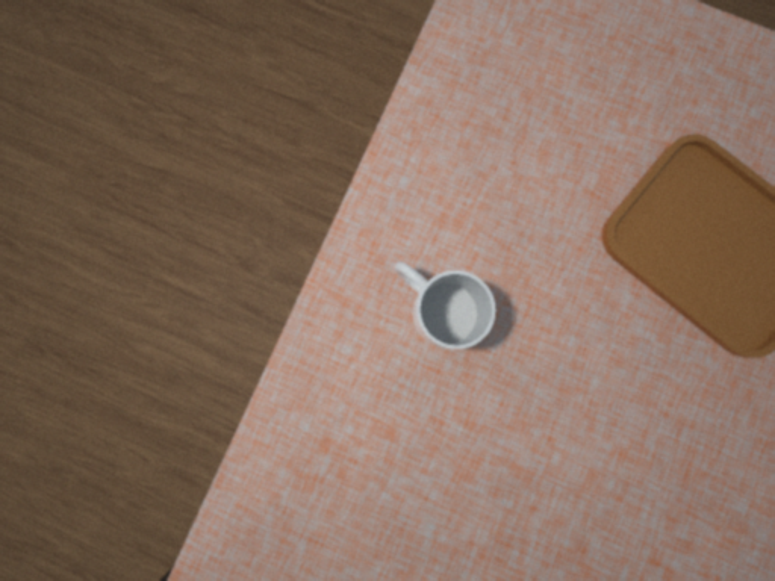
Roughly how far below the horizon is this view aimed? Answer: 84 deg
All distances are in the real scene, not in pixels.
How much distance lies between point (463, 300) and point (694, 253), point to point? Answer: 25.6 cm
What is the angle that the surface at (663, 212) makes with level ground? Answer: 0 deg
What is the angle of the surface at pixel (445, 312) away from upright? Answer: 90 deg
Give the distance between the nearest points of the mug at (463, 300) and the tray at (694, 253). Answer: 15.3 cm
